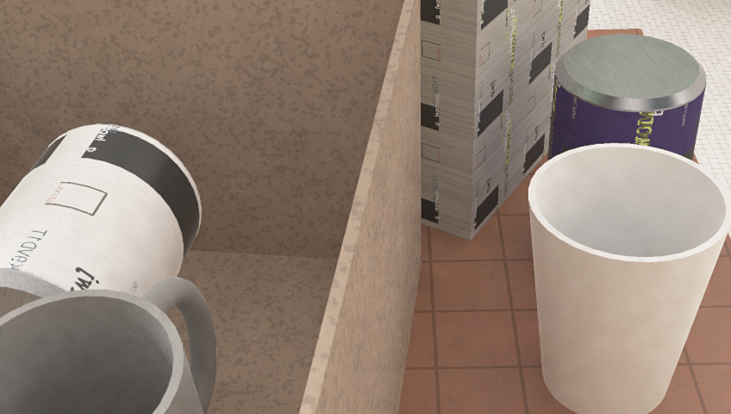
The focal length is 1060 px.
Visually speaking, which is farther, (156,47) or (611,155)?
(156,47)

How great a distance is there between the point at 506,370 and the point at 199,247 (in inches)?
7.38

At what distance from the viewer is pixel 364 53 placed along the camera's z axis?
502mm

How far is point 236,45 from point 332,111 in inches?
2.24

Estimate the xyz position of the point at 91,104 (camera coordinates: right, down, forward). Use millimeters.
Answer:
(-141, -52, 542)

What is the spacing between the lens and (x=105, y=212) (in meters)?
0.394

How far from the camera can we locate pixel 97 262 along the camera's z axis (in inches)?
14.75

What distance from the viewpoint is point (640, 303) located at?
1.405ft

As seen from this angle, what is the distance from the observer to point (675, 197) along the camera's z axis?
47.6 cm

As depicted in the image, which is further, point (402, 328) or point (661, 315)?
point (402, 328)

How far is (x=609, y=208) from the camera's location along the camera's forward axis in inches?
19.40

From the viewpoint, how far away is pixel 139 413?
0.371m

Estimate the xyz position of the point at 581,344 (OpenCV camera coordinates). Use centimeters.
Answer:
(9.3, 5.9, 45.6)

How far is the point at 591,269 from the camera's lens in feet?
1.387

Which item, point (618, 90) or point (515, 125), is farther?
point (515, 125)

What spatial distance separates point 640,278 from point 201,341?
174 millimetres

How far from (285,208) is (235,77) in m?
0.081
